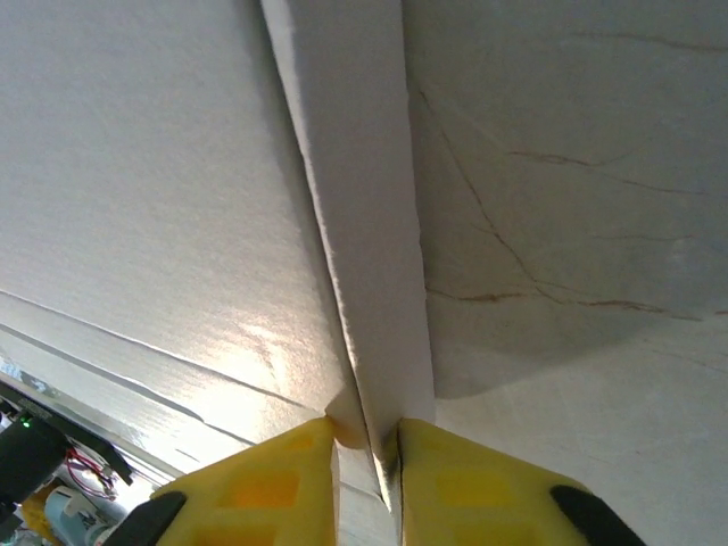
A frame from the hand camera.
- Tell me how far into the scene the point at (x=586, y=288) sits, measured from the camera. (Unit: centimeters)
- 7.7 centimeters.
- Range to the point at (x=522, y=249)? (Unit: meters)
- 0.078 meters.
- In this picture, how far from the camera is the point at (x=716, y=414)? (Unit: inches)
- 3.2 inches.
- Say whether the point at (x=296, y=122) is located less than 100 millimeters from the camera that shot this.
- Yes.
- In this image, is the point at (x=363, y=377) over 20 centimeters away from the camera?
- No.
